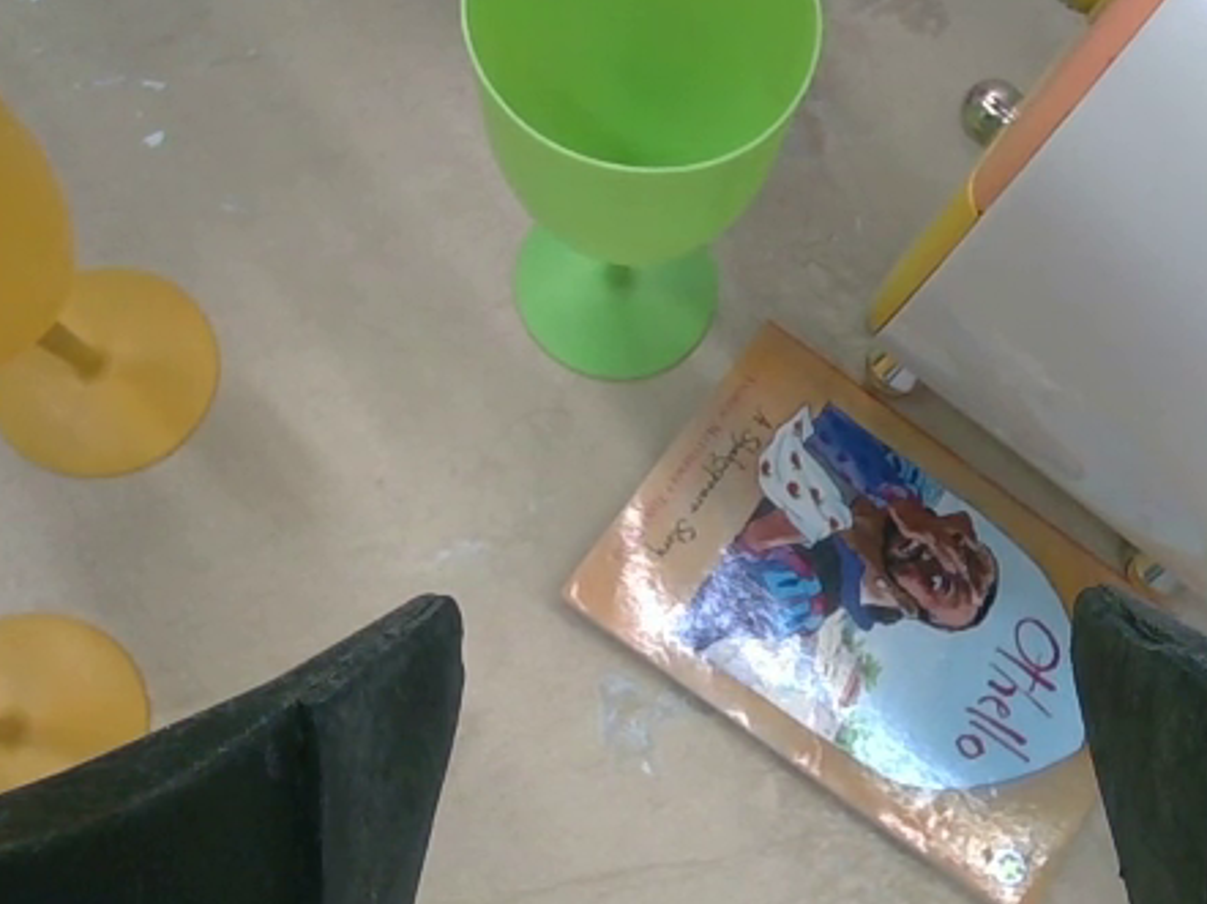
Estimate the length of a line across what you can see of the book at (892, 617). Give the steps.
True size ≈ 12.8 cm
Edges: (790, 760), (990, 484)
Size in the image = √((990 - 790)² + (760 - 484)²) = 341 px
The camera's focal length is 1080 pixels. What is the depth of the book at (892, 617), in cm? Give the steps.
Depth = focal length · true size / size in the image = 1080 · 12.8 / 341 = 40.5 cm
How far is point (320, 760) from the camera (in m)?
0.10
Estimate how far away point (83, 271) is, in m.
0.37
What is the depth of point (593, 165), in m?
0.24
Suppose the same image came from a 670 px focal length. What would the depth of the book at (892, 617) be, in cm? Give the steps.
Depth = focal length · true size / size in the image = 670 · 12.8 / 341 = 25.1 cm
